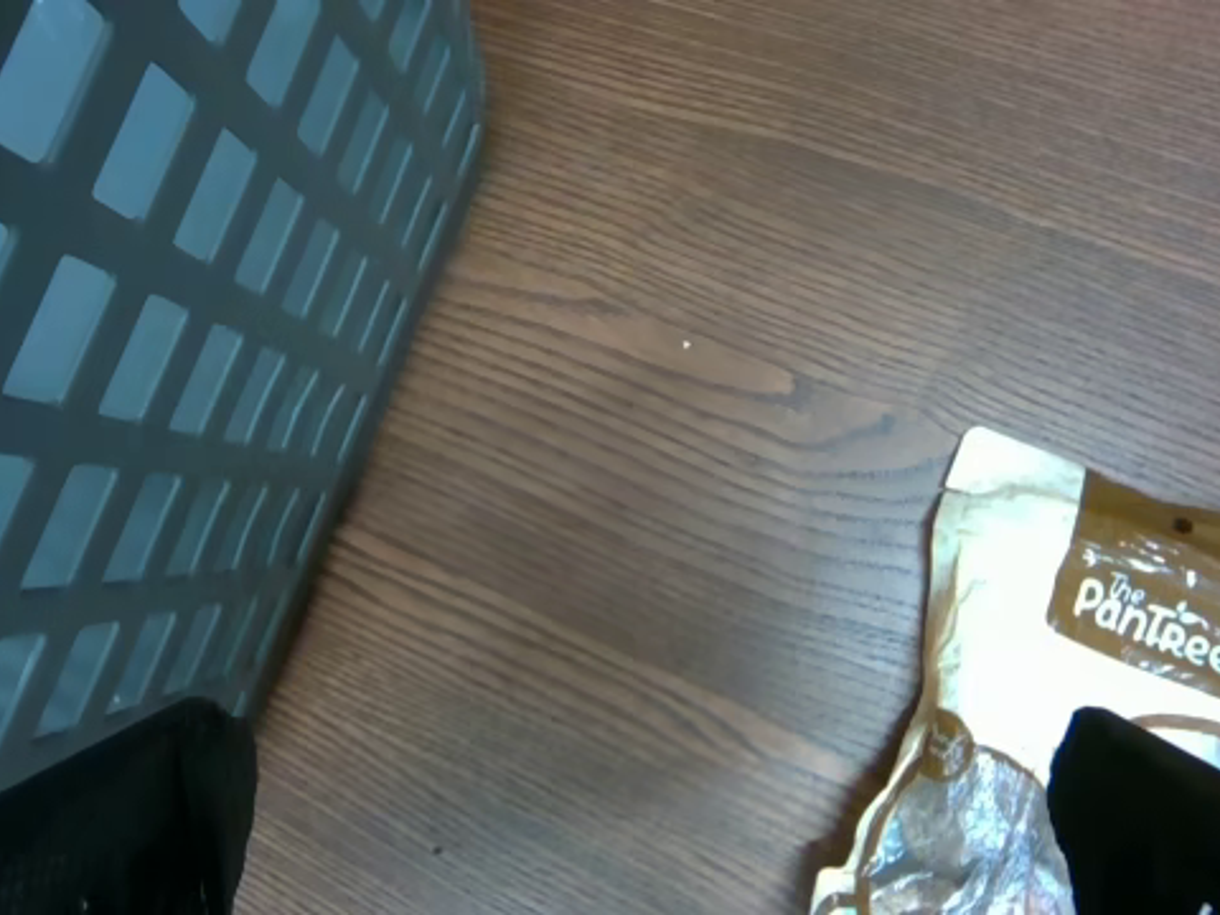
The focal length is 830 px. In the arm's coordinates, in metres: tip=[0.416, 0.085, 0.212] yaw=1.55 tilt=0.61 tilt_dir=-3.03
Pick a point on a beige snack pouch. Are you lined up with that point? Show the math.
Beige snack pouch: at (1122, 601)
Where the gripper would land if lowered vertically: (686, 634)
Gap right in the picture ≈ 0.147 m
Gap up in the picture ≈ 0.014 m
Picture right, in the arm's axes = (cos(yaw), sin(yaw)) = (cos(1.55), sin(1.55)) = (0.021, 1.000)
Picture up, in the arm's axes = (-sin(yaw), cos(yaw)) = (-1.000, 0.021)
Move = gap right × picture right + gap up × picture up = 0.147 × (0.021, 1.000) + 0.014 × (-1.000, 0.021) = (-0.011, 0.147) m
New position = tip + move = (0.416, 0.085) + (-0.011, 0.147) = (0.405, 0.232) m
Length of the move = √((-0.011)² + 0.147²) = 0.147 m
Lined up (within 0.02 m)? 0.147 ≥ 0.02, so no
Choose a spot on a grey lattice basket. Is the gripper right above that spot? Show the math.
Grey lattice basket: at (143, 181)
Where the gripper would land if lowered vertically: (686, 634)
Gap right in the picture ≈ -0.093 m
Gap up in the picture ≈ 0.091 m
Picture right, in the arm's axes = (cos(yaw), sin(yaw)) = (cos(1.55), sin(1.55)) = (0.021, 1.000)
Picture up, in the arm's axes = (-sin(yaw), cos(yaw)) = (-1.000, 0.021)
Move = gap right × picture right + gap up × picture up = -0.093 × (0.021, 1.000) + 0.091 × (-1.000, 0.021) = (-0.093, -0.091) m
New position = tip + move = (0.416, 0.085) + (-0.093, -0.091) = (0.323, -0.006) m
Length of the move = √((-0.093)² + (-0.091)²) = 0.130 m
Lined up (within 0.02 m)? 0.130 ≥ 0.02, so no
